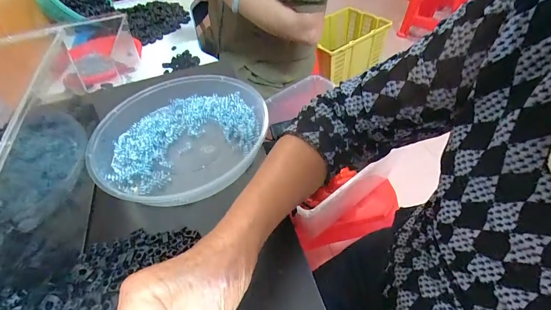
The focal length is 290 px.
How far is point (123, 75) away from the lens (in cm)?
75.5

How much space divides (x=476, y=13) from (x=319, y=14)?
51.7 cm

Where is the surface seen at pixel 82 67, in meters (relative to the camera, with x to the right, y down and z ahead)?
(-0.466, -0.211, 0.710)

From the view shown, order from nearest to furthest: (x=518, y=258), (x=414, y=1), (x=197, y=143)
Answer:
(x=518, y=258) → (x=197, y=143) → (x=414, y=1)

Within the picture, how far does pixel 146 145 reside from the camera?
407 mm

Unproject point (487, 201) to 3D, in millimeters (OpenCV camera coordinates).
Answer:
(164, 36, 228)

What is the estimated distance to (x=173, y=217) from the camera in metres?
0.35

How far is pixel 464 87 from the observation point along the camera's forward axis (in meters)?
0.23

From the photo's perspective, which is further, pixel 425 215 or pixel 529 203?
pixel 425 215

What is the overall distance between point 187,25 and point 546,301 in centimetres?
102.1

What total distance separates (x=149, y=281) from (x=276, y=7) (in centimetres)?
64.9

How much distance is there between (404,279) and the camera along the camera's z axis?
1.034ft

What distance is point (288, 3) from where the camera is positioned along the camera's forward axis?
25.67 inches

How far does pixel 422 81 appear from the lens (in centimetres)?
25.1

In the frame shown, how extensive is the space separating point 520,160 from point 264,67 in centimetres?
71.5

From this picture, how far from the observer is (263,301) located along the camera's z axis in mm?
264

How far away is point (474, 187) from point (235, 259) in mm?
194

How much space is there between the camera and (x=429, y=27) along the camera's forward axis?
223.4 centimetres

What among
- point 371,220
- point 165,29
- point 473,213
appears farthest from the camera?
point 165,29

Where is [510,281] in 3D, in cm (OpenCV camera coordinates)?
(17.0, 9.2, 21.4)

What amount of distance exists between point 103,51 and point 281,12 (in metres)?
0.61

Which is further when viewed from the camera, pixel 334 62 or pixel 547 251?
pixel 334 62

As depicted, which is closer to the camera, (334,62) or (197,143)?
(197,143)
